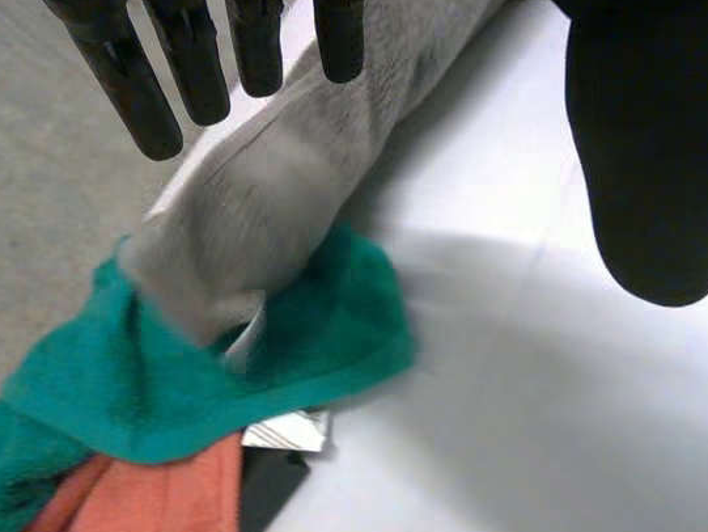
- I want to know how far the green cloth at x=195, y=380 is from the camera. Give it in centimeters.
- Its depth is about 29.0 centimeters.
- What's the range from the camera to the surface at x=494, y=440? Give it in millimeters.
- The depth is 181 millimeters.
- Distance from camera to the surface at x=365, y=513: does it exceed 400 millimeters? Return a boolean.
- false
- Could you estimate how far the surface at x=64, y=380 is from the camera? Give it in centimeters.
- Depth: 31.3 centimeters.
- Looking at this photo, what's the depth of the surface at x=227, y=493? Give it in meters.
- Approximately 0.231 meters.
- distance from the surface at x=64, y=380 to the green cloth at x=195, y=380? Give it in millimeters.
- Roughly 91 millimeters.
